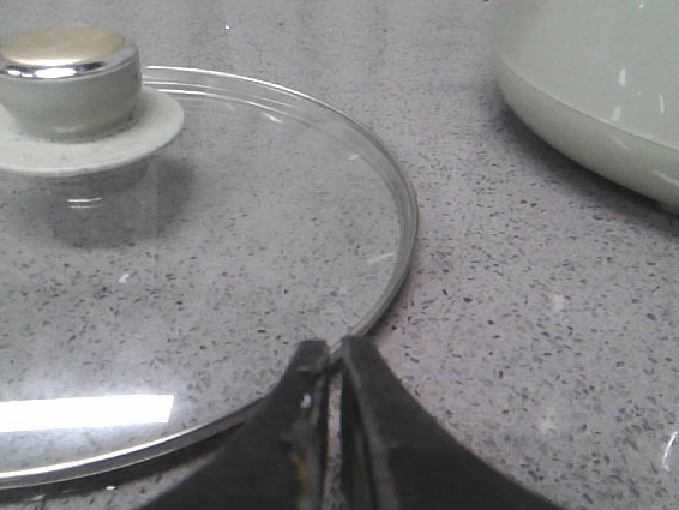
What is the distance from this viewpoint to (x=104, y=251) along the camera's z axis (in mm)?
211

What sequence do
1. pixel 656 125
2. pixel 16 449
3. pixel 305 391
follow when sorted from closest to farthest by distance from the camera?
pixel 305 391, pixel 16 449, pixel 656 125

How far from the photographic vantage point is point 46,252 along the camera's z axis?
0.684 feet

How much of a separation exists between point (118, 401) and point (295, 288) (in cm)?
6.7

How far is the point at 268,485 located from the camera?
2.52 inches

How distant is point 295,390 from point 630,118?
7.50 inches

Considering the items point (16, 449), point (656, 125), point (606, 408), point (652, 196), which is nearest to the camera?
point (16, 449)

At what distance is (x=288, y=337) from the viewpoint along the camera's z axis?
18.3cm

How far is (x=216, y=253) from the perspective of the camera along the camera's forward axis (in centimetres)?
21.4

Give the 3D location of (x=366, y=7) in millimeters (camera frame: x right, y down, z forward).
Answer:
(22, -206, 491)

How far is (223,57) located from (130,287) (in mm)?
228

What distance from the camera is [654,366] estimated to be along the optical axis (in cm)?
18.5

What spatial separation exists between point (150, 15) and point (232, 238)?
0.293m

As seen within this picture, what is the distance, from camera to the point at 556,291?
21.0cm

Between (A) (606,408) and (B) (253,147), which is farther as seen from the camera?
(B) (253,147)

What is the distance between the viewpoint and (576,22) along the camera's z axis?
0.232 meters

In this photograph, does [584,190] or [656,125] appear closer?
[656,125]

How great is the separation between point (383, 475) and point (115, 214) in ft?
0.628

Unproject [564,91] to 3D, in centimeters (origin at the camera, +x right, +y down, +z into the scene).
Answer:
(9.2, -6.7, 24.3)

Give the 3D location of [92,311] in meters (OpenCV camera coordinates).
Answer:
(-0.078, 0.018, 0.187)

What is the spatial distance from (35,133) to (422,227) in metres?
0.143

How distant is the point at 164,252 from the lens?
213 mm

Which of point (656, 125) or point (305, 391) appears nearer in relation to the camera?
point (305, 391)
